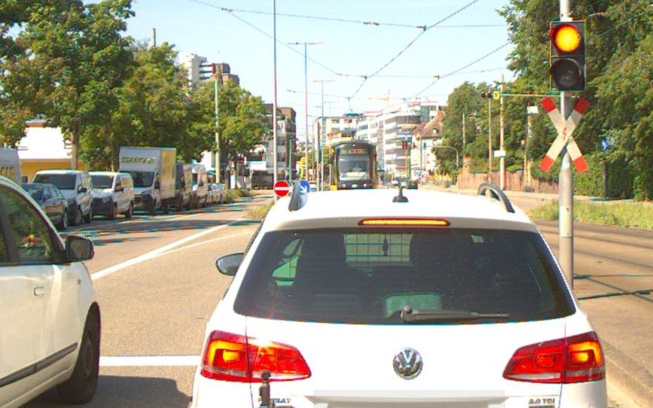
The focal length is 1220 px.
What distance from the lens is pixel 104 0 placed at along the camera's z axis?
56.5 meters

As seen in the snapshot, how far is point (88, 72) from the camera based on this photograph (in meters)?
54.9

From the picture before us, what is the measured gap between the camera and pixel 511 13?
62.4m

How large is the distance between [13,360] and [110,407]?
188 centimetres

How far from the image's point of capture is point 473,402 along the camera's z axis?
4.43 metres

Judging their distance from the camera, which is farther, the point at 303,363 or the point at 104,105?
the point at 104,105

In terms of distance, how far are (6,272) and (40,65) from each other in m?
41.1

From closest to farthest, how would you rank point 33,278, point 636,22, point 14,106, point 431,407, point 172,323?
point 431,407 → point 33,278 → point 172,323 → point 14,106 → point 636,22

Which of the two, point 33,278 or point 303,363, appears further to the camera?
point 33,278

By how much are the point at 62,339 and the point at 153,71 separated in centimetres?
6572

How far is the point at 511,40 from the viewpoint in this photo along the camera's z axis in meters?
60.9

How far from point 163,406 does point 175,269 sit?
12302mm

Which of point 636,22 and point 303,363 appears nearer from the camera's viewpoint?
point 303,363

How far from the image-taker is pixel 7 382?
20.8 feet

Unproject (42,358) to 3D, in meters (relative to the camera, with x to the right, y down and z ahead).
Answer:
(-1.61, 0.84, 7.00)

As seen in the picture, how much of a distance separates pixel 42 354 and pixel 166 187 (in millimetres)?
54273

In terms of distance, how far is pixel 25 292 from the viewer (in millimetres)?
6700

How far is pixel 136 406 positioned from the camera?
8.20 metres

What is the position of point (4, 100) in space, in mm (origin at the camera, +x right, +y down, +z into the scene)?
(-12060, -3708, 46135)

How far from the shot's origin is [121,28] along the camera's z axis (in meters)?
55.9

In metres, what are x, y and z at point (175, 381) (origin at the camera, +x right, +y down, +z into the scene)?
(-1.14, 1.27, 9.28)

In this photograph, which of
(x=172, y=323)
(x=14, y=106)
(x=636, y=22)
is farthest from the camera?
(x=636, y=22)

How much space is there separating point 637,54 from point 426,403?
5042 cm
